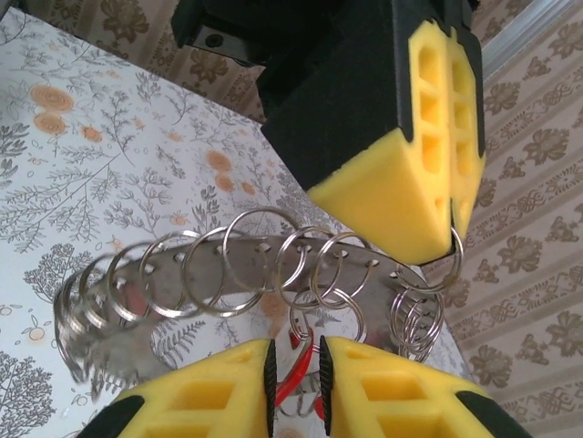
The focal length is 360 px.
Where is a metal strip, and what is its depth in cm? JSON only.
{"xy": [501, 41], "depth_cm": 69.2}
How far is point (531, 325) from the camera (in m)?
0.57
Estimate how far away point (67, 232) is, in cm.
30.8
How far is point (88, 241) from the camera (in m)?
0.32
